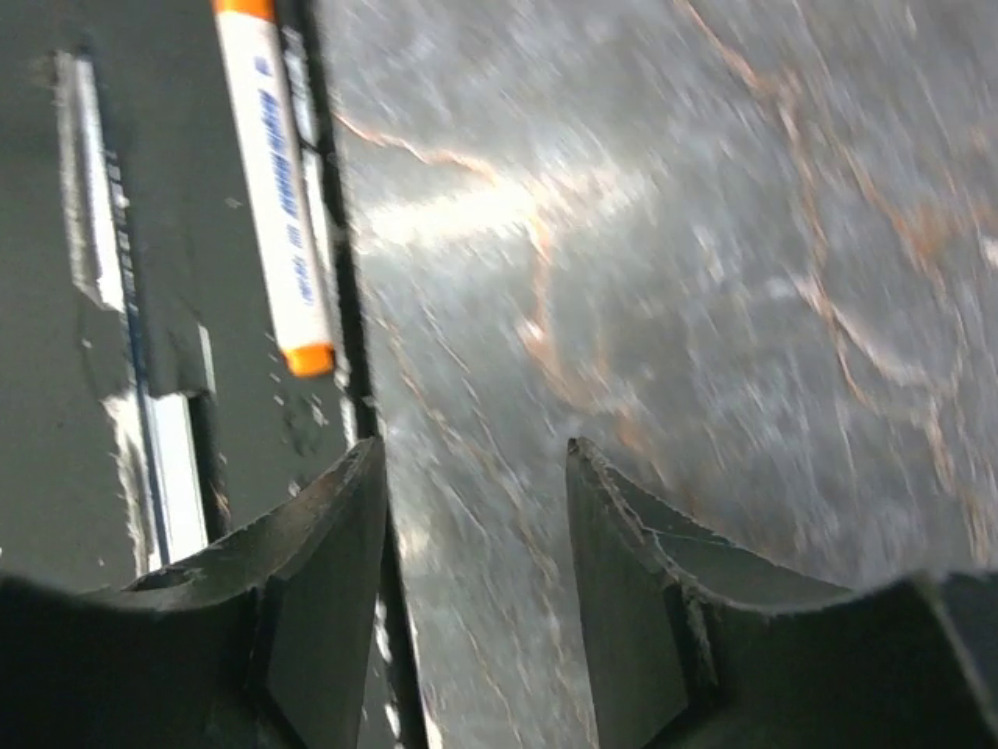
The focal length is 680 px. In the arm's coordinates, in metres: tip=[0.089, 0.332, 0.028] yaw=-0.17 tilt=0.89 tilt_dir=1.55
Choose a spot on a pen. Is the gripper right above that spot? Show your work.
Pen: pixel (264, 69)
Spot straight below the gripper: (492, 442)
Error right in the image ≈ -0.058 m
Error up in the image ≈ 0.096 m
Image right, in the arm's axes = (cos(yaw), sin(yaw)) = (cos(-0.17), sin(-0.17)) = (0.986, -0.169)
Image up, in the arm's axes = (-sin(yaw), cos(yaw)) = (0.169, 0.986)
Move = error right × image right + error up × image up = -0.058 × (0.986, -0.169) + 0.096 × (0.169, 0.986) = (-0.041, 0.104) m
Target = tip + move = (0.089, 0.332) + (-0.041, 0.104) = (0.048, 0.436) m
Length of the move = √((-0.041)² + 0.104²) = 0.112 m
Lined up (within 0.02 m)? 0.112 ≥ 0.02, so no
